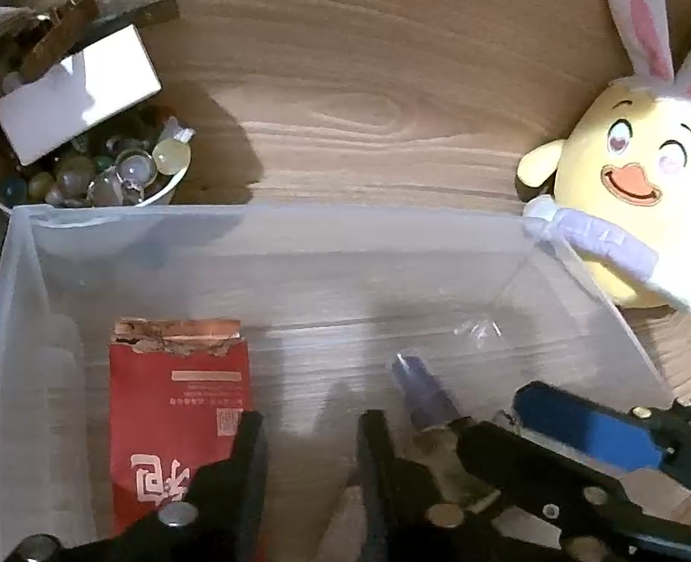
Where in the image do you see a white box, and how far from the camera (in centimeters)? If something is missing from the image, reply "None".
[81, 93], 16.5 centimeters
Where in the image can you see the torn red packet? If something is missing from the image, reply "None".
[180, 418]
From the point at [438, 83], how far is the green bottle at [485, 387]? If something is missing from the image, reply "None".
None
